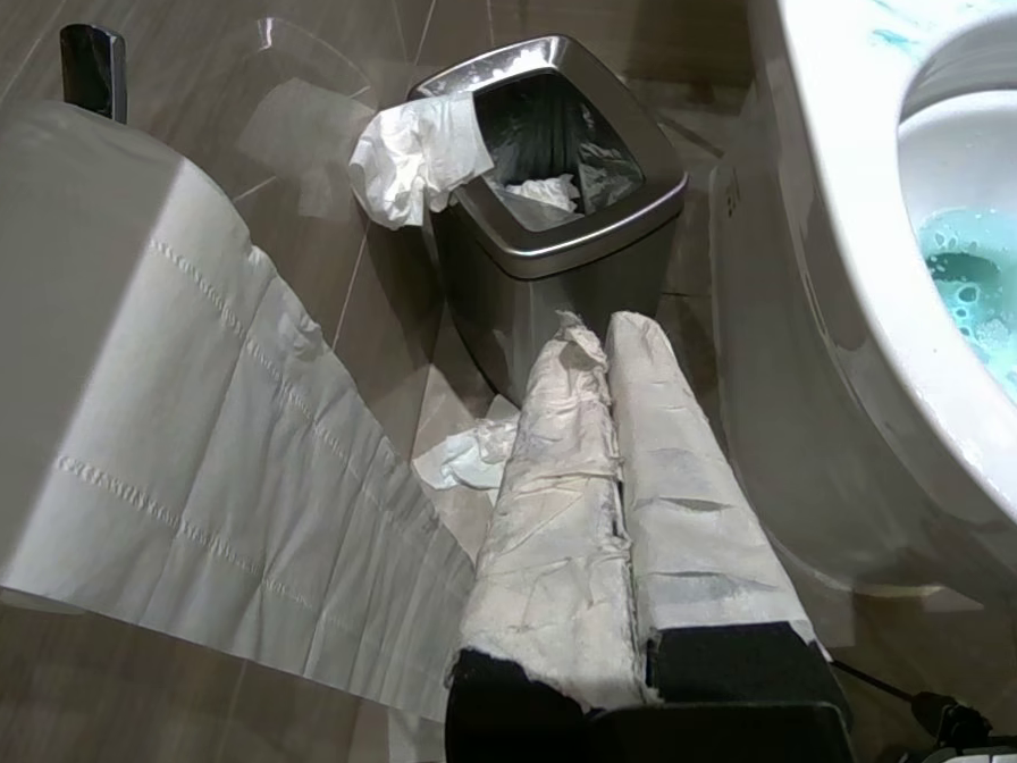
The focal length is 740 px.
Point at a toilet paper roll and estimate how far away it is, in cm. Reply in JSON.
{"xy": [93, 435], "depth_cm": 15.9}
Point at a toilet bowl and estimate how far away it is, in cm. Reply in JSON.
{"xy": [986, 179], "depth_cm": 57.2}
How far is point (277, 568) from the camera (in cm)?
24.2
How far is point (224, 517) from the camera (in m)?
0.209
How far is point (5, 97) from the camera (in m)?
0.236
